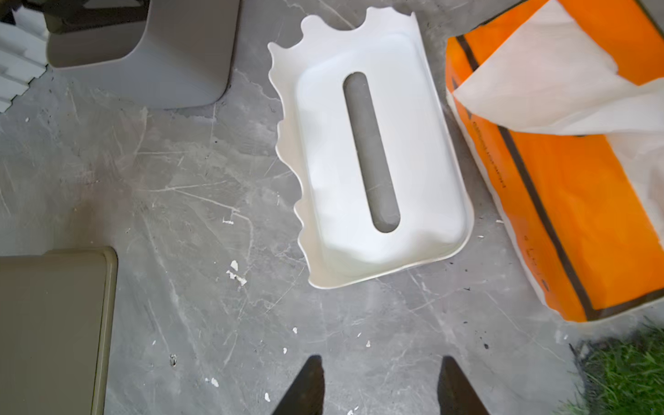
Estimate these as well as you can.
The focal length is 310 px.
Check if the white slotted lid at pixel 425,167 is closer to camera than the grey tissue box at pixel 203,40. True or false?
true

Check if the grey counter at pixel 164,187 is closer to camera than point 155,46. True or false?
false

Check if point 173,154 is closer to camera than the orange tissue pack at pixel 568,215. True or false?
false

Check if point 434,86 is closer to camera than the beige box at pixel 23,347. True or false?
true

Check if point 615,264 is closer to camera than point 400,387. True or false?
true

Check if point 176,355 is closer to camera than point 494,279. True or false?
false

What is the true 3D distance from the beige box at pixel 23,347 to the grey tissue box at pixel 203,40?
303 mm

